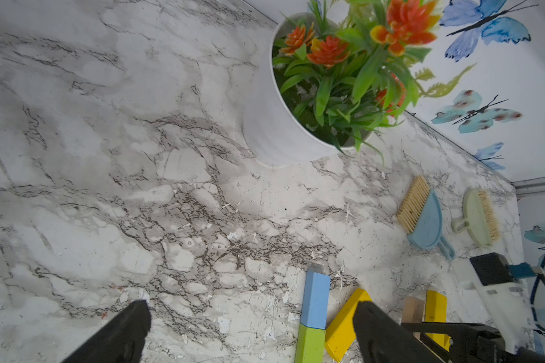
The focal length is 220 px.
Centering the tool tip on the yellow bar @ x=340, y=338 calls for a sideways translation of 4.6 inches right.
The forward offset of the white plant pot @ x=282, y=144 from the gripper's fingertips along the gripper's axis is 5.8 inches.
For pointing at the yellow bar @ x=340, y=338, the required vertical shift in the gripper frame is down.
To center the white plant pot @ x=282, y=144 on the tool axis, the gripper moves 1.3 inches right and 1.1 inches up.
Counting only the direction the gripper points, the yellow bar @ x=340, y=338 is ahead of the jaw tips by 4.1 inches.
